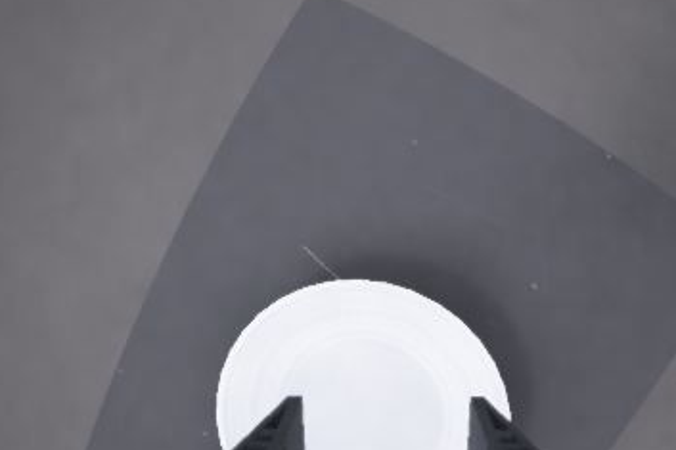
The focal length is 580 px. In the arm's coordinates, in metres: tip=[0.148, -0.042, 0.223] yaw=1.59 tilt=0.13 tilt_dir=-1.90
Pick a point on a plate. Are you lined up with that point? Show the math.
Plate: at (366, 412)
Where the gripper would land: (419, 327)
Offset right in the picture ≈ -0.027 m
Offset up in the picture ≈ -0.047 m
Picture right, in the arm's axes = (cos(yaw), sin(yaw)) = (cos(1.59), sin(1.59)) = (-0.019, 1.000)
Picture up, in the arm's axes = (-sin(yaw), cos(yaw)) = (-1.000, -0.019)
Move = offset right · picture right + offset up · picture up = -0.027 · (-0.019, 1.000) + (-0.047) · (-1.000, -0.019) = (0.048, -0.026) m
Goal = tip + move = (0.148, -0.042) + (0.048, -0.026) = (0.196, -0.068) m
Distance to move = √(0.048² + (-0.026)²) = 0.055 m
Lined up (within 0.02 m)? 0.055 ≥ 0.02, so no
